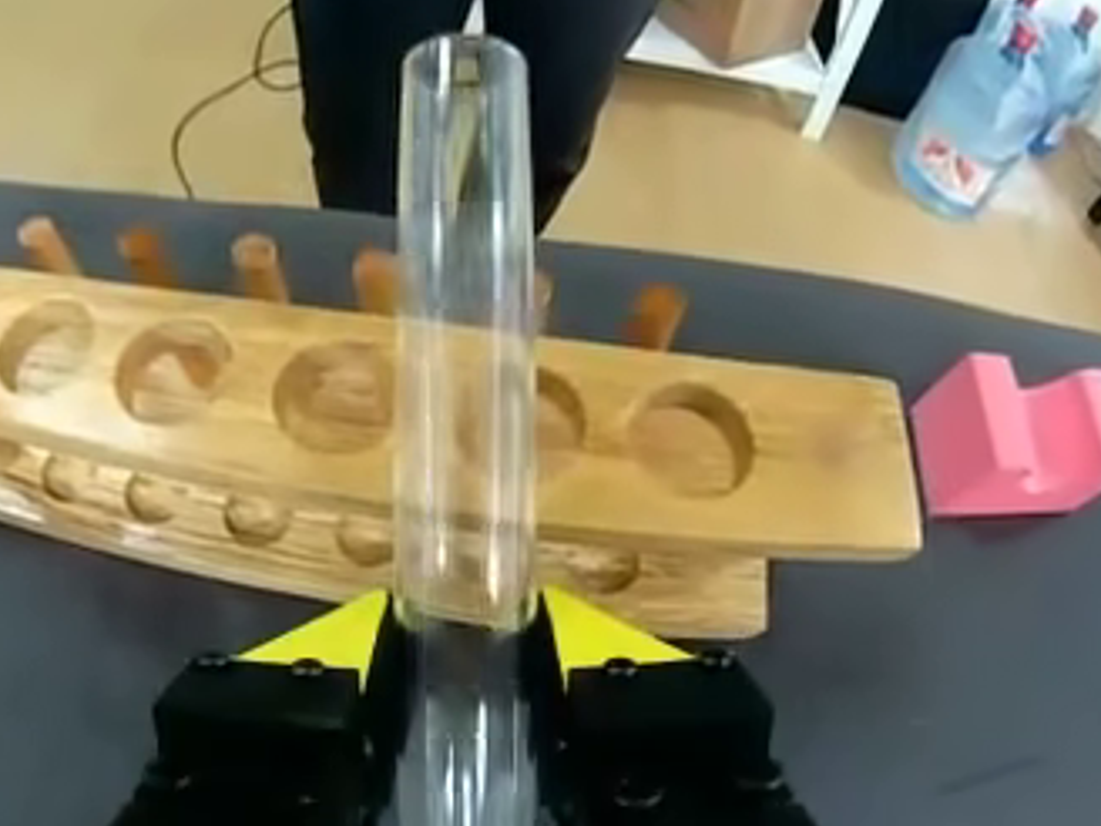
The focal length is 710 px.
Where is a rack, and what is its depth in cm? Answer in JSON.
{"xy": [807, 75], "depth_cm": 135.7}
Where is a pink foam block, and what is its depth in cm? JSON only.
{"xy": [998, 444], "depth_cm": 17.0}
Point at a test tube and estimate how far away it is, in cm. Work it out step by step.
Location: (461, 454)
Endpoints: (397, 582), (532, 582)
Apparent span = 532 - 397 = 135 px
Real span ≈ 1.9 cm
Distance = focal length · real span / apparent span = 710 · 1.9 / 135 = 10.0 cm
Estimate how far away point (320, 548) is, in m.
0.170
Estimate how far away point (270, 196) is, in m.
1.278
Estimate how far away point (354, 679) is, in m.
0.080
